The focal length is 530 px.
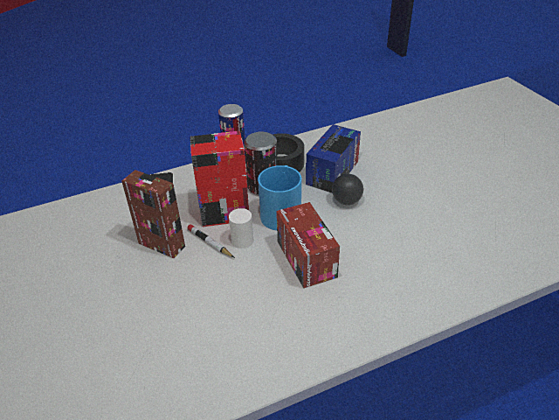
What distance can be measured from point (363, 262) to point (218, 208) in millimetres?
295

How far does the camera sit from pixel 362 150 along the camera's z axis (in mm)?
1242

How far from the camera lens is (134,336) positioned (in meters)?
0.859

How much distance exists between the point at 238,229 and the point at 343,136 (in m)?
0.331

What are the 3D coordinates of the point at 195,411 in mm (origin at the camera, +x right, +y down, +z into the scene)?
(-121, 288, 758)

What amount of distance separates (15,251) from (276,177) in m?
0.525

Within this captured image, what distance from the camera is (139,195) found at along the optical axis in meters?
0.922

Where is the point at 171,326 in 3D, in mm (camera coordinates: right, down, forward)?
(-178, 192, 872)

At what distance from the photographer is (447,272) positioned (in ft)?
3.117

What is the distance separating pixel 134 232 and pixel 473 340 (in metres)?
1.076

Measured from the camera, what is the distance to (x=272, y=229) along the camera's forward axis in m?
1.044

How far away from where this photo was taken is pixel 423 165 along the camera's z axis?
1193 millimetres

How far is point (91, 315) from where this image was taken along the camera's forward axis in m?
0.893

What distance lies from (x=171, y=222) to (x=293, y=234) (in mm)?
221

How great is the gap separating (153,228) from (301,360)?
359mm

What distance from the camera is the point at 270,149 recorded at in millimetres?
1052

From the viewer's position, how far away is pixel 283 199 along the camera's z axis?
990mm

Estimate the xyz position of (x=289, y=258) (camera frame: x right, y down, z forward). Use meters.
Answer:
(0.018, 0.088, 0.965)
